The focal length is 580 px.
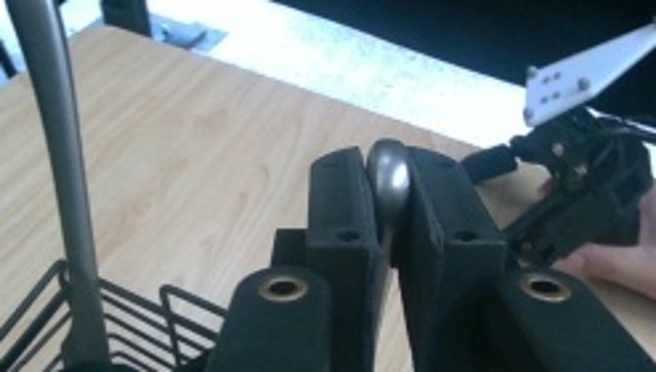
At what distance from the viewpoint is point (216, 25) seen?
1.64 meters

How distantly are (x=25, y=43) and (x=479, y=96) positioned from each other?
1.40m

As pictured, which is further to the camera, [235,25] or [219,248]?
[235,25]

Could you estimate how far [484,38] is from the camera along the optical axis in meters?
1.25

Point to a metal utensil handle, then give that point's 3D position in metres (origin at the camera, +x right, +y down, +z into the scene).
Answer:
[389, 179], at (0.011, -0.001, 0.100)

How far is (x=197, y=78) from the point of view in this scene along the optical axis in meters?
0.52

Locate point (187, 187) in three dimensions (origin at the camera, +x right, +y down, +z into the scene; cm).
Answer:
(-10.5, 0.1, 43.1)

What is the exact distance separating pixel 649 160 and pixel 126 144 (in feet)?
1.22

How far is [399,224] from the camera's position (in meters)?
0.10

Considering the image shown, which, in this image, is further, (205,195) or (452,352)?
(205,195)

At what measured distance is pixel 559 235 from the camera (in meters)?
0.34

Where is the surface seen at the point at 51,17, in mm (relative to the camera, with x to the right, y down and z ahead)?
(-94, -57, 195)

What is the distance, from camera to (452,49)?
1304 millimetres

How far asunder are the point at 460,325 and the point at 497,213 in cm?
37.5

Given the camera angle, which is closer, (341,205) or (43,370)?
(341,205)

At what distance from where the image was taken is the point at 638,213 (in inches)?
14.51

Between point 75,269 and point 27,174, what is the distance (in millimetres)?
254

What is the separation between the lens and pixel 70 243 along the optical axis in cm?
21.4
